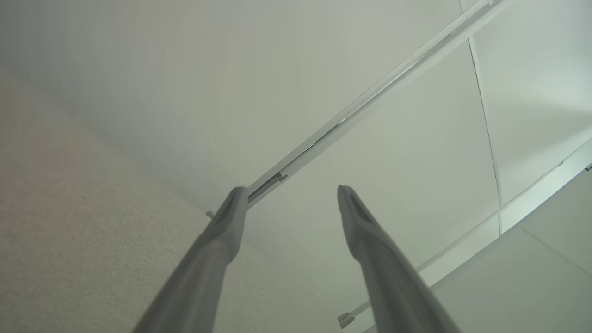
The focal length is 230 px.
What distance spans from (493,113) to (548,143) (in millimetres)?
520

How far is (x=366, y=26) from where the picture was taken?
2.023 feet

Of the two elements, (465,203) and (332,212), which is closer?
(332,212)

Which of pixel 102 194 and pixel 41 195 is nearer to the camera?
pixel 41 195

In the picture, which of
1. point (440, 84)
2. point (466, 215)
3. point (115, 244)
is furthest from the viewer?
point (466, 215)

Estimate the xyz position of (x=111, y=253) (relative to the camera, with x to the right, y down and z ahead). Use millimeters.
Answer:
(-189, 79, 227)

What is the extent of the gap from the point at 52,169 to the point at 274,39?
1.730 ft

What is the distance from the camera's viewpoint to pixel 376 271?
0.07 meters

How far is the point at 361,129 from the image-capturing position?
2.537 feet

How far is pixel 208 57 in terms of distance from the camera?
55.1 centimetres

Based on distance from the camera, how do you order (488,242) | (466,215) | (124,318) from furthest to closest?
1. (488,242)
2. (466,215)
3. (124,318)

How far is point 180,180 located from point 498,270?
1.55 meters

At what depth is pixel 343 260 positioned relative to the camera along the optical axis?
1.06 m

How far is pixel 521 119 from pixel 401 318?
1.34 m

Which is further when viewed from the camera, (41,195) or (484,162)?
(484,162)

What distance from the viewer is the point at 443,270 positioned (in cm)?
128.0

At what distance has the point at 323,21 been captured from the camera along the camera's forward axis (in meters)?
0.58

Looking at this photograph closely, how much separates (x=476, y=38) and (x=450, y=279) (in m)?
1.17

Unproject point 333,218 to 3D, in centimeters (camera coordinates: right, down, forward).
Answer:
(15.3, 17.1, 92.7)

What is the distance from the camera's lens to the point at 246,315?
1.099 ft

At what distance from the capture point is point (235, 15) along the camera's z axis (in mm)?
525

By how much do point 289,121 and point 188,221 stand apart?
1.387 ft

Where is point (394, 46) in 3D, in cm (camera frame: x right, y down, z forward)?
(29.2, -38.4, 66.2)
